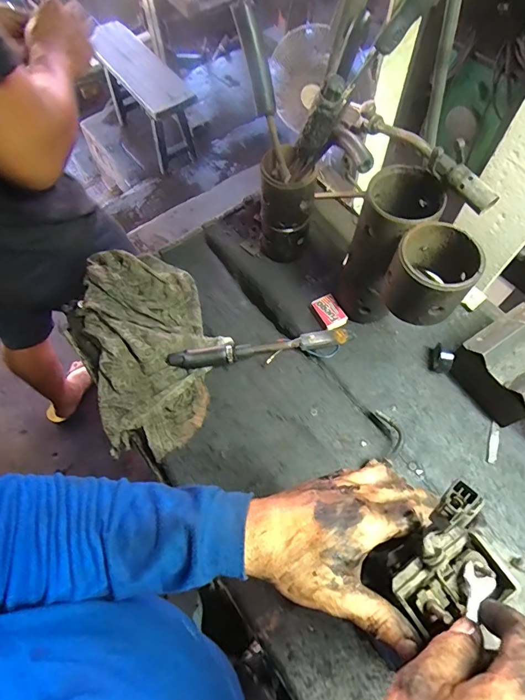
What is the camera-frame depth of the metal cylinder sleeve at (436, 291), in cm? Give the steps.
Opposite edges: (457, 228), (403, 321)
Real span across the view ≈ 12.2 cm
Span in the image = √((457 - 403)² + (321 - 228)²) = 108 px
Focal length ≈ 400 px
Depth = focal length × real span / span in the image = 400 × 12.2 / 108 = 45.2 cm
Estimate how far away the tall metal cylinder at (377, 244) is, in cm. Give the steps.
Opposite edges: (426, 169), (346, 314)
Real span across the view ≈ 22.9 cm
Span in the image = √((426 - 346)² + (314 - 169)²) = 166 px
Depth = focal length × real span / span in the image = 400 × 22.9 / 166 = 55.2 cm
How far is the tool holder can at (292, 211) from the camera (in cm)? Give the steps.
Opposite edges: (288, 145), (288, 262)
Real span across the view ≈ 18.7 cm
Span in the image = 262 - 145 = 117 px
Depth = focal length × real span / span in the image = 400 × 18.7 / 117 = 63.9 cm
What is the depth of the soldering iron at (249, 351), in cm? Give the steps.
Opposite edges: (166, 362), (349, 338)
Real span across the view ≈ 28.5 cm
Span in the image = √((349 - 166)² + (362 - 338)²) = 185 px
Depth = focal length × real span / span in the image = 400 × 28.5 / 185 = 61.6 cm
